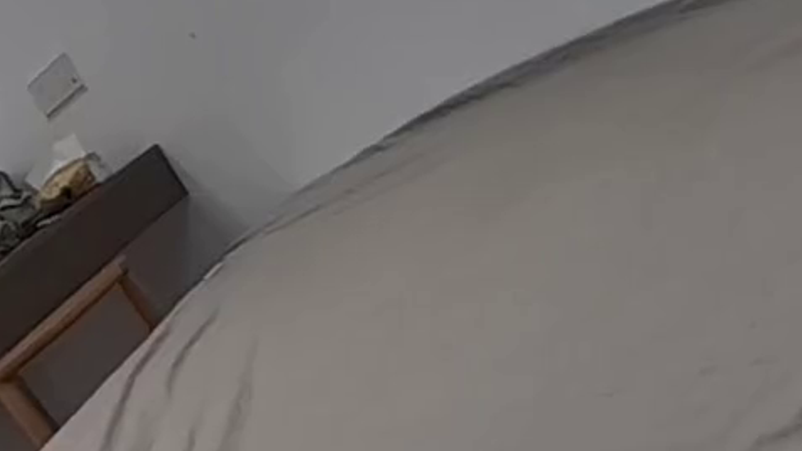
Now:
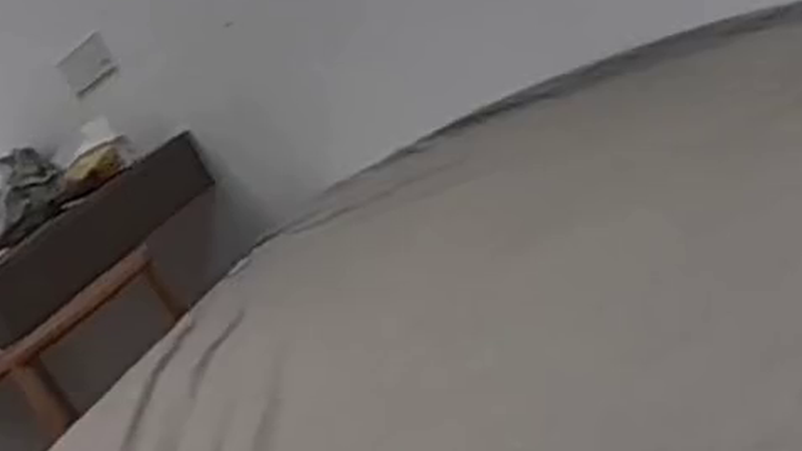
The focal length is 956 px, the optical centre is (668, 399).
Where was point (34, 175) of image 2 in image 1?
[8, 198]
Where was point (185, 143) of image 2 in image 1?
[156, 157]
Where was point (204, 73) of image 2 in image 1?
[170, 87]
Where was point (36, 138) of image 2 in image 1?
[9, 162]
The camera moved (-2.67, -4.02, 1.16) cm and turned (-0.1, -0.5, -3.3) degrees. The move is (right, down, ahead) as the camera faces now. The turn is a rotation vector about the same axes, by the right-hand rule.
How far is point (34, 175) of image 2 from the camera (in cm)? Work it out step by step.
Match in image 1: (8, 198)
Lens distortion: too large to triangulate
Depth by eye ≈ 181.8 cm
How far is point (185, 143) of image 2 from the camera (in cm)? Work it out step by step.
Match in image 1: (156, 157)
Lens distortion: too large to triangulate
Depth by eye ≈ 181.7 cm
